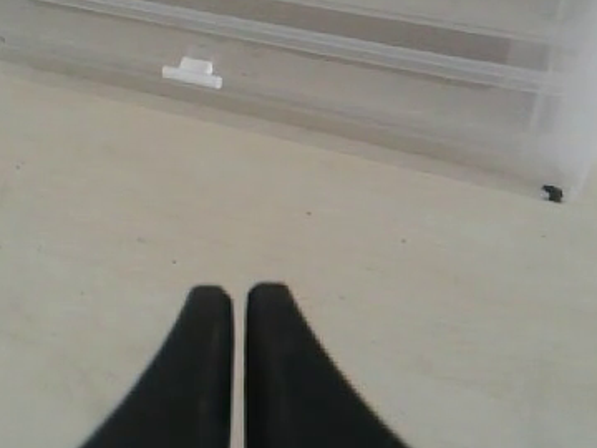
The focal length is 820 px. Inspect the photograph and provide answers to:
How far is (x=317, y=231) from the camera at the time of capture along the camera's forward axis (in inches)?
14.87

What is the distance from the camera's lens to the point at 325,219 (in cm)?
38.0

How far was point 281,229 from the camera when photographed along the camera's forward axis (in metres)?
0.380

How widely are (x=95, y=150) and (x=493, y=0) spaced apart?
0.697ft

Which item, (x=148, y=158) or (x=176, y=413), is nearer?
(x=176, y=413)

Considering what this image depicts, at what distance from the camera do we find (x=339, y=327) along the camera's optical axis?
13.91 inches

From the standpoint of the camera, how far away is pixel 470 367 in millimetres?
340

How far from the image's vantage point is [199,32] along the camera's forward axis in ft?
1.222

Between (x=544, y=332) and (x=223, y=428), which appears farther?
(x=544, y=332)

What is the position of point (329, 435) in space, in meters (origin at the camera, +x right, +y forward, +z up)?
(0.003, 0.081, -0.020)

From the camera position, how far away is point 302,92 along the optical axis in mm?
389

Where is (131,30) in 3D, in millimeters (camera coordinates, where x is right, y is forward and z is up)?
(-81, 386, 94)

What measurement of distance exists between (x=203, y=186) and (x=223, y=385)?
1.010 feet

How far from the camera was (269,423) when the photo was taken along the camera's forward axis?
0.287ft

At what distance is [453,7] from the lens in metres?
0.315

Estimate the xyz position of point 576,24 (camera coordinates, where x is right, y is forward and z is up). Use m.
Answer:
(0.101, 0.299, 0.073)

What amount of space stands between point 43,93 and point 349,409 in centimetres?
38.7

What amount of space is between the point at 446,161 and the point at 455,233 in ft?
0.125

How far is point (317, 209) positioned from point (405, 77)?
0.074 m

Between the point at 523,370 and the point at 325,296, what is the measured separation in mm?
83

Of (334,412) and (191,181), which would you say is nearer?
(334,412)
